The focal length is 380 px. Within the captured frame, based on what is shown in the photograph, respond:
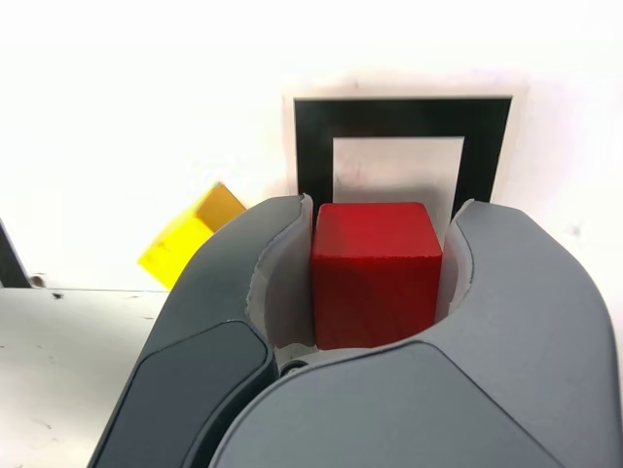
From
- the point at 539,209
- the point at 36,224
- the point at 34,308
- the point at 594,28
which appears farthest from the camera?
the point at 34,308

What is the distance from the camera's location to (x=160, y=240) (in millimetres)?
172

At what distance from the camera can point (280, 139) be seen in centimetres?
18.3

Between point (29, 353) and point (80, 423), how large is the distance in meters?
0.077

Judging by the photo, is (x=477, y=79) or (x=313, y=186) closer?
(x=477, y=79)

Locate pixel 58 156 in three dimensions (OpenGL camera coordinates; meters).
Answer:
(-0.128, 0.040, -0.194)

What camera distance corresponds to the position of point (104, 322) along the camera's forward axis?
9.69 inches

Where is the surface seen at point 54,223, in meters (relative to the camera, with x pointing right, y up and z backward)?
(-0.144, 0.006, -0.213)

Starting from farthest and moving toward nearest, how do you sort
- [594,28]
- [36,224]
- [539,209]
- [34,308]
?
[34,308]
[36,224]
[539,209]
[594,28]

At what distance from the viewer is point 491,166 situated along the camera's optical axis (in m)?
0.184

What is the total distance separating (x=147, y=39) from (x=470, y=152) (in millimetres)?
156

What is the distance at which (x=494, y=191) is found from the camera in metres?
0.190

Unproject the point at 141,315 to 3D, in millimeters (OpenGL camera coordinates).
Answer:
(-107, -52, -241)

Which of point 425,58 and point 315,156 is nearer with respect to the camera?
point 425,58

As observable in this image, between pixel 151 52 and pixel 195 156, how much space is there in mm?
49

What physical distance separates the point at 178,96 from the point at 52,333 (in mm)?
190

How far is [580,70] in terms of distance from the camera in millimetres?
163

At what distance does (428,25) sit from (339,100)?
0.047m

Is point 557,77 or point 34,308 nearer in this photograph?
point 557,77

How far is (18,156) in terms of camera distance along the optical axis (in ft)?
0.639

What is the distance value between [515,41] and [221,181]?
0.483ft

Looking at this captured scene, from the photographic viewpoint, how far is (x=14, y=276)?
0.763ft

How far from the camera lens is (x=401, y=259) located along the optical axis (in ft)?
0.386
